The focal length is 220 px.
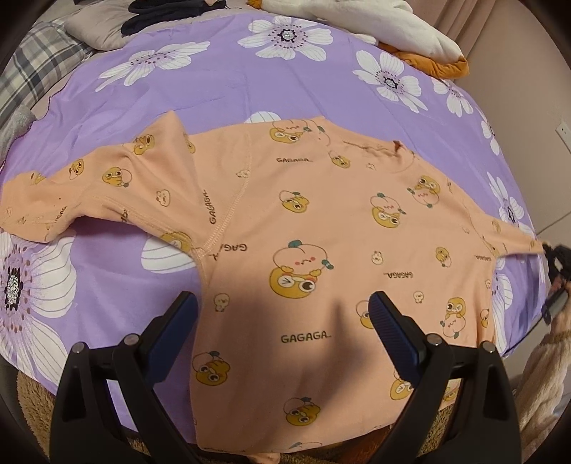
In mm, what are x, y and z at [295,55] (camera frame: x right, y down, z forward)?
(20, -399, 373)

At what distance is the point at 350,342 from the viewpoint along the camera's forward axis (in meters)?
0.137

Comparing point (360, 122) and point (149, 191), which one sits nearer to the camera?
point (149, 191)

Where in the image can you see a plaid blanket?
(32, 64)

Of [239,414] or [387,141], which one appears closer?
[239,414]

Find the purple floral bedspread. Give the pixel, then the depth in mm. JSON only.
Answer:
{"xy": [221, 82], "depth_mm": 267}

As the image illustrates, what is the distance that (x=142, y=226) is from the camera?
12.0cm

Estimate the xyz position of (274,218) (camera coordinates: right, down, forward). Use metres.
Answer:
(-0.009, -0.012, 0.170)

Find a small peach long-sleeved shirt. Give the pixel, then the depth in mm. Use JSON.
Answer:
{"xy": [303, 228], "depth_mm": 172}

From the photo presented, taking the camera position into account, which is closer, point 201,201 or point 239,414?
point 239,414

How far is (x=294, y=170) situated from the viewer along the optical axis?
20.0cm

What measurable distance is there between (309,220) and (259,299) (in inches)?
2.97

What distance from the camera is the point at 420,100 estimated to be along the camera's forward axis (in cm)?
44.2

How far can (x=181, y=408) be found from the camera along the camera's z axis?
0.315ft

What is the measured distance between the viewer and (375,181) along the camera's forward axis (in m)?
0.221

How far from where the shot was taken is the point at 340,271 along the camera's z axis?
0.527 feet

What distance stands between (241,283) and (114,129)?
0.247 meters

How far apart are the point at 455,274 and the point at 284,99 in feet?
1.032

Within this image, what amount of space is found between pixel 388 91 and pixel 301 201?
448 mm

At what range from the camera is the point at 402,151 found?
254 mm
